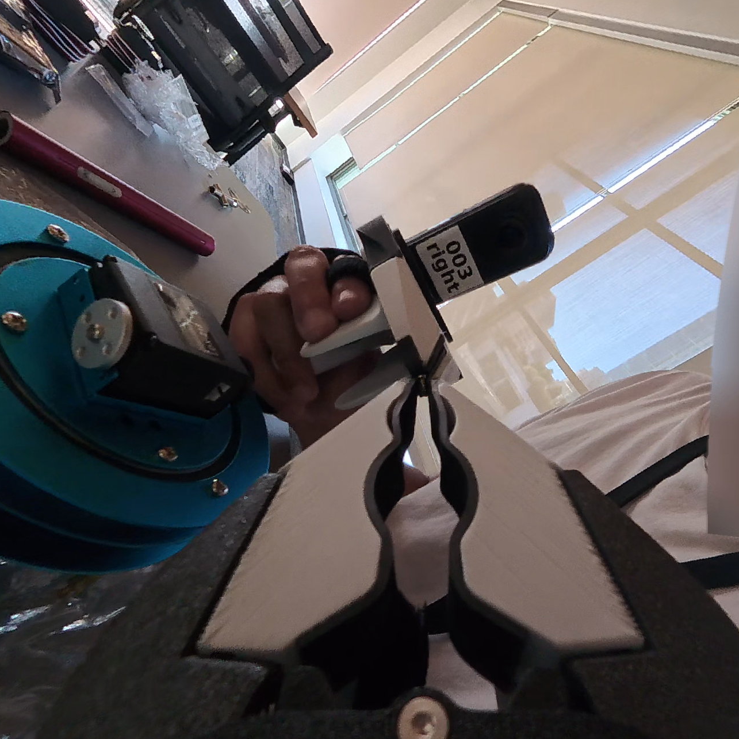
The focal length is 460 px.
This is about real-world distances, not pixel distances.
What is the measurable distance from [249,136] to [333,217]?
1.959 meters

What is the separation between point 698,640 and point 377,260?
0.586 feet

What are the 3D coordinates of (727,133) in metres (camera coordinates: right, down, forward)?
(1.685, -1.098, 2.121)

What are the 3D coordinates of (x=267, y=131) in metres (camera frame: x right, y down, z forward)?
(-0.447, -1.069, 2.370)

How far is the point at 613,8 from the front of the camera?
344.9 centimetres

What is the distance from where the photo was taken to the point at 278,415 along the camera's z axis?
0.278 m

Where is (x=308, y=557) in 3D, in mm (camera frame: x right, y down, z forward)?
(-10, 31, 75)

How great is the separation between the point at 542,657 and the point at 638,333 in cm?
203.6

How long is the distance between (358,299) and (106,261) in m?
0.091

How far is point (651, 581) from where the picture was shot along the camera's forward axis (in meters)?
0.064

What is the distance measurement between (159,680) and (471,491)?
0.059 m

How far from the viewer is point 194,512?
0.483 ft

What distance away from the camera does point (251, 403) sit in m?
0.215

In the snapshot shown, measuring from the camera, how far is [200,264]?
44.3cm

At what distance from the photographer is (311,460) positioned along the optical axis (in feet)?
0.324

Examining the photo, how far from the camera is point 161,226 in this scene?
0.401 m

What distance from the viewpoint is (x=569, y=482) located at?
0.085m
